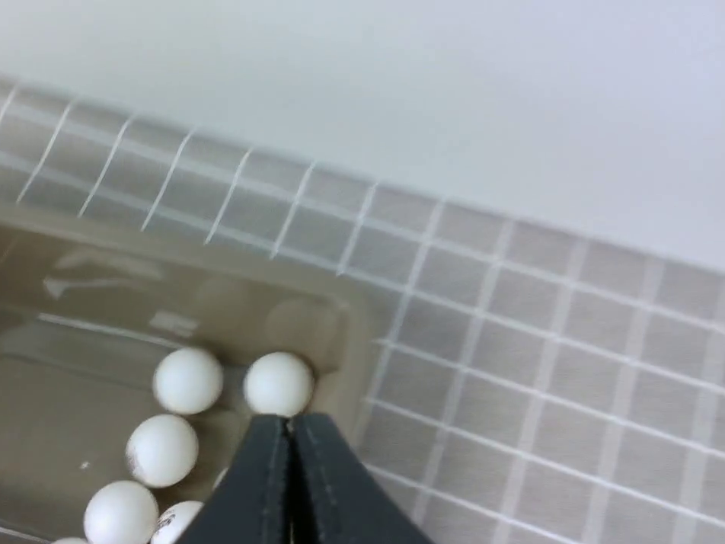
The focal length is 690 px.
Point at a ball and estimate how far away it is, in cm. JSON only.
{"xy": [121, 509], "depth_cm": 37.0}
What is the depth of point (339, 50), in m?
0.373
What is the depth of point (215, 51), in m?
0.412
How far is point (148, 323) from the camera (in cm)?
44.2
